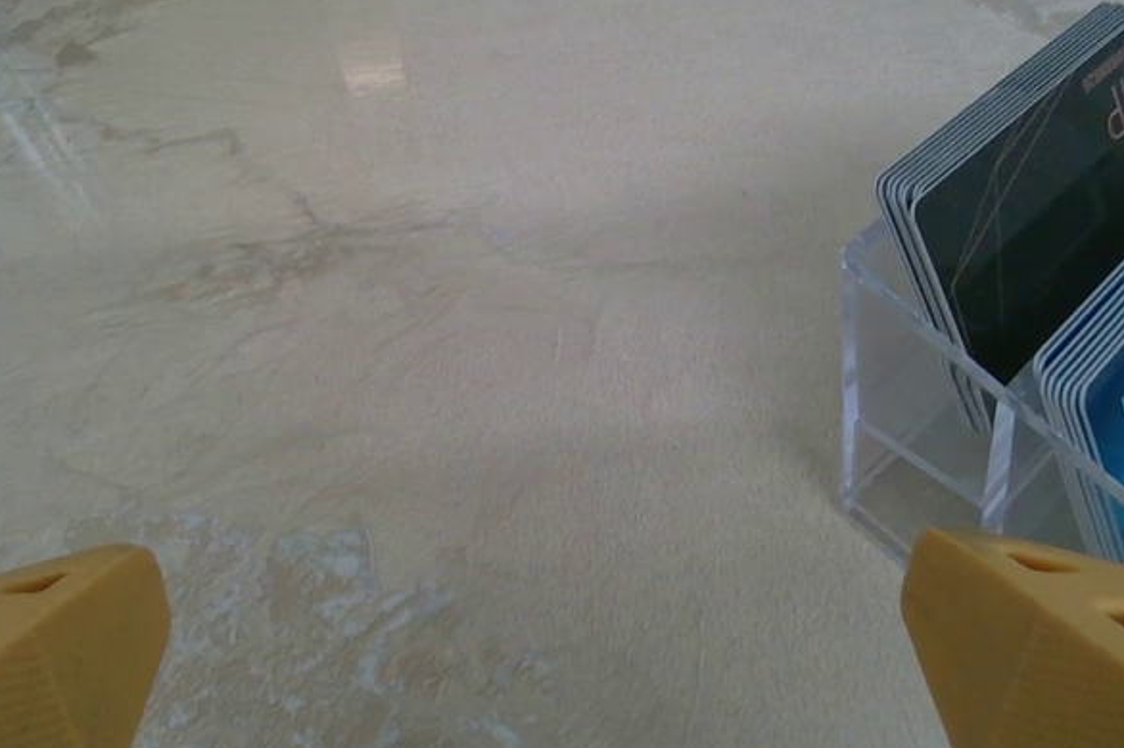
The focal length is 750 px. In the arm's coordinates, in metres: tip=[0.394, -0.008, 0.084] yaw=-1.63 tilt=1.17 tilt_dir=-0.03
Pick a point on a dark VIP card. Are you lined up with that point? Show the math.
Dark VIP card: pixel (1032, 221)
Spot straight below the gripper: (543, 700)
Error right in the picture ≈ 0.091 m
Error up in the picture ≈ 0.064 m
Picture right, in the arm's axes = (cos(yaw), sin(yaw)) = (cos(-1.63), sin(-1.63)) = (-0.059, -0.998)
Picture up, in the arm's axes = (-sin(yaw), cos(yaw)) = (0.998, -0.059)
Move = error right × picture right + error up × picture up = 0.091 × (-0.059, -0.998) + 0.064 × (0.998, -0.059) = (0.059, -0.095) m
Goal = tip + move = (0.394, -0.008) + (0.059, -0.095) = (0.453, -0.103) m
Length of the move = √(0.059² + (-0.095)²) = 0.112 m
Lined up (within 0.02 m)? 0.112 ≥ 0.02, so no
